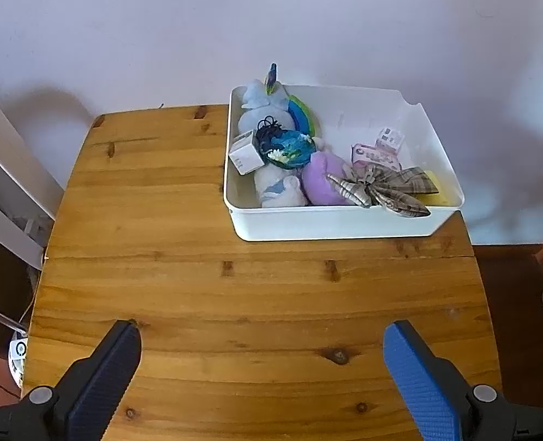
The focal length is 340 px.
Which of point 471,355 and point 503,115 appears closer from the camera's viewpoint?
point 471,355

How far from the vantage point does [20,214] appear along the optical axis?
745mm

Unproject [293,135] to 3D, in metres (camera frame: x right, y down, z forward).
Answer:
(0.028, -0.104, 0.400)

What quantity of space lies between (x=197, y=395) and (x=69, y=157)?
1.959ft

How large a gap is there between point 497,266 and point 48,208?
1383 mm

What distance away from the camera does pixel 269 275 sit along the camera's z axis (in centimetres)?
41.1

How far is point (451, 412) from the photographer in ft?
0.230

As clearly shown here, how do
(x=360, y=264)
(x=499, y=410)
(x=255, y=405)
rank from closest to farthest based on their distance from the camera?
(x=499, y=410)
(x=255, y=405)
(x=360, y=264)

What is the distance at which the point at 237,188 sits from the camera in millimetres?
395

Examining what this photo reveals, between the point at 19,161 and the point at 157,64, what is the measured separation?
283 mm

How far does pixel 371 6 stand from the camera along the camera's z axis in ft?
1.340

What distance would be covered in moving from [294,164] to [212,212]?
0.448ft

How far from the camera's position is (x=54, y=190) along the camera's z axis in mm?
524

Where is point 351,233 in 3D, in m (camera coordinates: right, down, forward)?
(0.100, 0.016, 0.413)

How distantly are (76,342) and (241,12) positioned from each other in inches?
20.49

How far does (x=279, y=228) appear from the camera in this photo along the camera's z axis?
0.396 meters

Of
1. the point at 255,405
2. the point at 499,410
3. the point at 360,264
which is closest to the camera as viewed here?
the point at 499,410

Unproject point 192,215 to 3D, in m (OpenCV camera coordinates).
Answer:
(-0.108, -0.007, 0.449)

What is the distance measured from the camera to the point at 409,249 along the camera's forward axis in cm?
43.5

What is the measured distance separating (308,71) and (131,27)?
0.304m

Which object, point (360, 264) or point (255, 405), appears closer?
point (255, 405)

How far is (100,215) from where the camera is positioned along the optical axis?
43.6cm
